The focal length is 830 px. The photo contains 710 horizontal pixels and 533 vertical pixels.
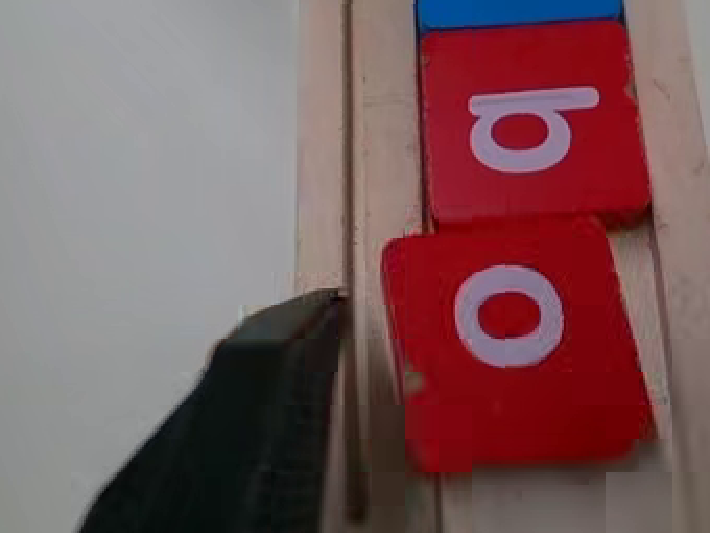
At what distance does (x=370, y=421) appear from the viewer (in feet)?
0.362

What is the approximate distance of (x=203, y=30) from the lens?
15.5cm

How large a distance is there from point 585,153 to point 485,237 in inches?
0.77

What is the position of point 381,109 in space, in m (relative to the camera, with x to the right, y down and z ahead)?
(0.004, -0.025, 0.132)

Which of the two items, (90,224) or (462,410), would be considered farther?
(90,224)

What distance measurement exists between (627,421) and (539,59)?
0.055 m

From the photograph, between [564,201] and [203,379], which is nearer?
[203,379]

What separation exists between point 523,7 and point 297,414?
75 millimetres

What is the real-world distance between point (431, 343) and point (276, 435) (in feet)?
0.119

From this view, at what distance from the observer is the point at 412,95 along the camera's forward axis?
131mm

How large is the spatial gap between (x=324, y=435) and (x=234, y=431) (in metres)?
0.029

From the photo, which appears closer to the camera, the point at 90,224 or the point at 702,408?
the point at 702,408

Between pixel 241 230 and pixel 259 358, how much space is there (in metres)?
0.062

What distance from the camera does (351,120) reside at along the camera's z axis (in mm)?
133

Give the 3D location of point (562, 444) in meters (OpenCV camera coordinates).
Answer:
(0.025, 0.022, 0.099)

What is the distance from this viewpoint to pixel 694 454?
0.102 metres

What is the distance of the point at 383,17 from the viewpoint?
13.7cm

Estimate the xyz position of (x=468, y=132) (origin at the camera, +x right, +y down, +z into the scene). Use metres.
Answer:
(0.016, -0.019, 0.117)

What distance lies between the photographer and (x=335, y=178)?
13.0 centimetres

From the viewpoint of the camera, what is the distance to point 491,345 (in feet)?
0.337

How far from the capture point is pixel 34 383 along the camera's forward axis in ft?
0.467
